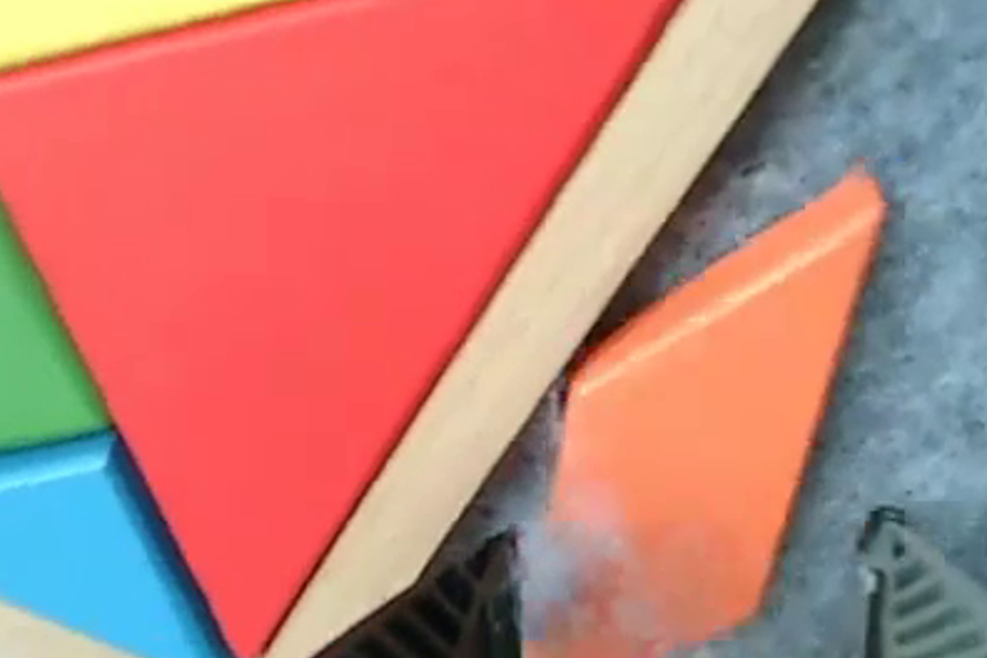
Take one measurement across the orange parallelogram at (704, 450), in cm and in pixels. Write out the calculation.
Real size: about 2.6 cm
Opposite edges: (563, 405), (800, 481)
Size in pixels = sqrt((800 - 563)^2 + (481 - 405)^2) = 249 px
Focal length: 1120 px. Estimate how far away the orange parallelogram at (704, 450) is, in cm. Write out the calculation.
Distance = focal length * real size / size in pixels = 1120 * 2.6 / 249 = 11.7 cm
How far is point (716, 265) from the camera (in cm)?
11.1
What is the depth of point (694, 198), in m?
0.111
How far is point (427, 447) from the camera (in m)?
0.116
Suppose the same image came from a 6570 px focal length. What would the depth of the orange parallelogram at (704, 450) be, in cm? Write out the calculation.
Distance = focal length * real size / size in pixels = 6570 * 2.6 / 249 = 68.6 cm
